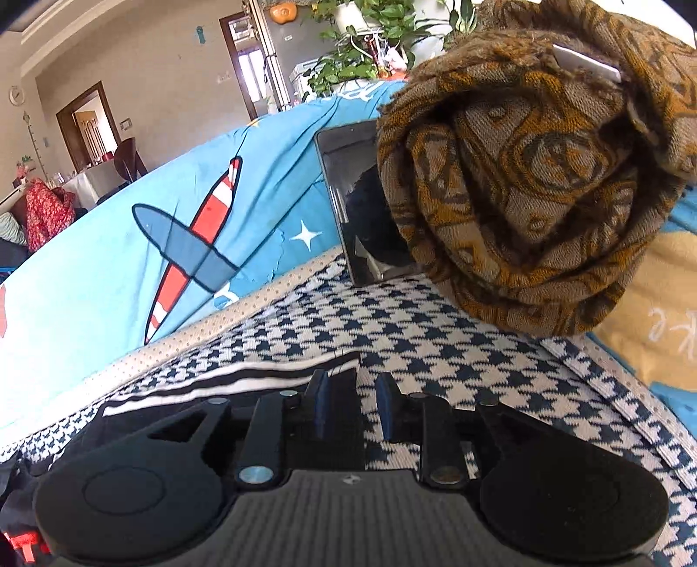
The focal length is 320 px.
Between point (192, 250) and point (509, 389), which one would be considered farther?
point (192, 250)

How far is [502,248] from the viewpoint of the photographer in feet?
0.43

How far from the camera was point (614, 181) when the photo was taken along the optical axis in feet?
0.31

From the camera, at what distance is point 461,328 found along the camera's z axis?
236 millimetres

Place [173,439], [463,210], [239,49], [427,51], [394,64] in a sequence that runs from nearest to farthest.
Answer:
[173,439] < [463,210] < [427,51] < [394,64] < [239,49]

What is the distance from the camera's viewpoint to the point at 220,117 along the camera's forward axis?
329.8 centimetres

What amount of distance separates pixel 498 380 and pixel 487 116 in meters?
0.15

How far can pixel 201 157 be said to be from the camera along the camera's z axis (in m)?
0.28

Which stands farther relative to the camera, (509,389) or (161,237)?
(161,237)

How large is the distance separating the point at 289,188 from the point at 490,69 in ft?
0.82

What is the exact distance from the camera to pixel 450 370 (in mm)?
205

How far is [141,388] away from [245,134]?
0.907 ft

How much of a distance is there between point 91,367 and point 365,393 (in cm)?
32.6

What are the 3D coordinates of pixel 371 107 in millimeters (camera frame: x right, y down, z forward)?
(22, -205, 298)

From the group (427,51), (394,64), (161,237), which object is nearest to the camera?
(161,237)

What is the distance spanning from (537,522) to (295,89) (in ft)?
6.86

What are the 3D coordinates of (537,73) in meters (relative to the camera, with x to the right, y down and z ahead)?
(0.062, -0.076, 0.074)

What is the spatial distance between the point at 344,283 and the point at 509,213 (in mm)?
229

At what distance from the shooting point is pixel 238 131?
291 millimetres

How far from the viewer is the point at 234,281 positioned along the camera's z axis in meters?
0.32

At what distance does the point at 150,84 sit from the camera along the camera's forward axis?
277.3cm

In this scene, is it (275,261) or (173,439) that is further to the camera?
(275,261)

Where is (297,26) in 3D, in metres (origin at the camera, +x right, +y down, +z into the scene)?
(-0.332, -1.712, 1.451)
